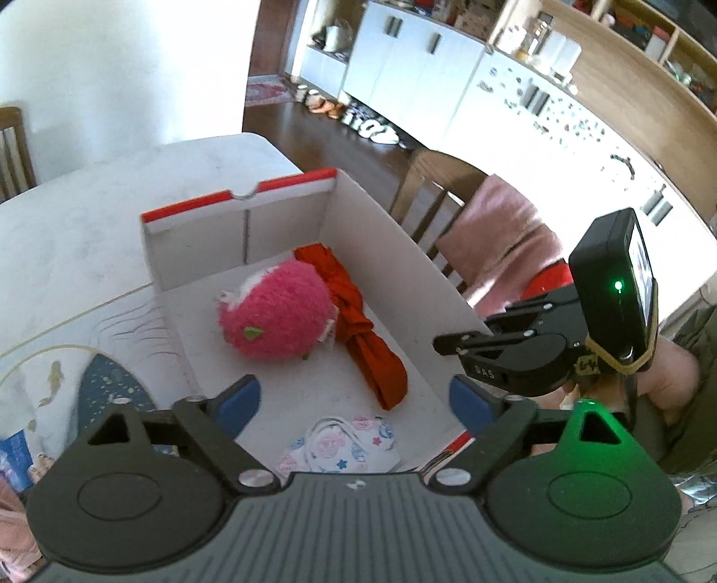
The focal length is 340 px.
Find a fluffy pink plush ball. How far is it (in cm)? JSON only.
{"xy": [277, 316], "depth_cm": 24.4}
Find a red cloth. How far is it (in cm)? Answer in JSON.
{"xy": [384, 371], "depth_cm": 29.1}
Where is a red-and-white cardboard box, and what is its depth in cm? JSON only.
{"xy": [202, 245], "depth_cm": 30.0}
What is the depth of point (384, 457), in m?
0.277
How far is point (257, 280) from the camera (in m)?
0.253
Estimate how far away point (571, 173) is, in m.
1.324
